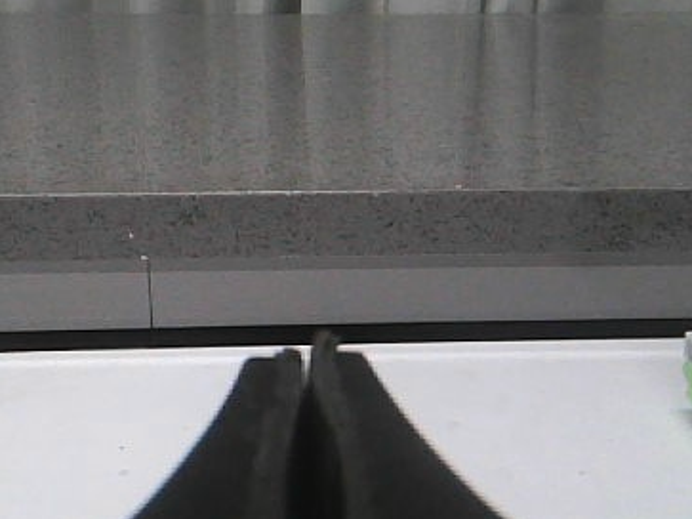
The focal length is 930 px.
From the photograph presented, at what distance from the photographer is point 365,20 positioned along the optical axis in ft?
3.486

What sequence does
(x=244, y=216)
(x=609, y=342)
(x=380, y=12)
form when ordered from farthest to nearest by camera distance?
(x=380, y=12)
(x=609, y=342)
(x=244, y=216)

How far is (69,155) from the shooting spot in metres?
0.567

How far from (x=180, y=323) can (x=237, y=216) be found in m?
0.082

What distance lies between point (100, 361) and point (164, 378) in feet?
0.142

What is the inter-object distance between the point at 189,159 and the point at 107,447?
0.607ft

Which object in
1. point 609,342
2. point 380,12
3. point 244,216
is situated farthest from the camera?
point 380,12

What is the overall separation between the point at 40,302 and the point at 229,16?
0.617m

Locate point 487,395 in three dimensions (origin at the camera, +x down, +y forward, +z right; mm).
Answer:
(72, 505, 74)

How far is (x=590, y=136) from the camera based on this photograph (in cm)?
61.4

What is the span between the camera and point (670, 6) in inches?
46.16

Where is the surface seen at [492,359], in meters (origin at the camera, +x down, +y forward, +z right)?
(0.056, 0.541, 0.083)

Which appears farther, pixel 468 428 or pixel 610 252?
pixel 610 252

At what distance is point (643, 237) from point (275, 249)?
0.206 metres

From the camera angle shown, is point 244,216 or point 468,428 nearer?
point 468,428

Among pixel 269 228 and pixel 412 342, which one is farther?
pixel 412 342

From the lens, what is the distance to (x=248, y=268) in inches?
21.01

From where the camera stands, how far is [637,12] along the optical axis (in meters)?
1.180

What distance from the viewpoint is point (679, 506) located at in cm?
42.6

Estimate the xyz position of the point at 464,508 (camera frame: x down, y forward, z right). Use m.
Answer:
(0.021, 0.081, 0.010)

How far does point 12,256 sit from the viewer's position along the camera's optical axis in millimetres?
513

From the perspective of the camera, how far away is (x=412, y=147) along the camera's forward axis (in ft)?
1.930

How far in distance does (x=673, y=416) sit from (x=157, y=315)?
0.938 feet
